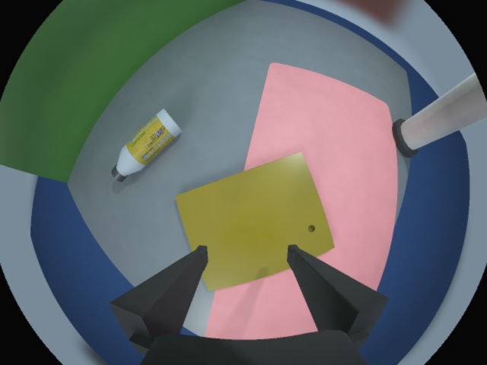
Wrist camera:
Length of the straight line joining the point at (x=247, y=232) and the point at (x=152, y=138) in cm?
approx. 19.3 cm
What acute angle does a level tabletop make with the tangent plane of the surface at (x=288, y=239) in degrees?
approx. 0°
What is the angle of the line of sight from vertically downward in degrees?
approx. 10°
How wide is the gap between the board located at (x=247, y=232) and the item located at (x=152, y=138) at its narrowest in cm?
approx. 7.6 cm
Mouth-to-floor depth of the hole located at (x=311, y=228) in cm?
approx. 0.6 cm
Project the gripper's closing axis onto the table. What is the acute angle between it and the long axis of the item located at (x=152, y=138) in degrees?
approx. 40°
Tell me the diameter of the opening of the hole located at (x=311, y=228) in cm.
approx. 1.1 cm
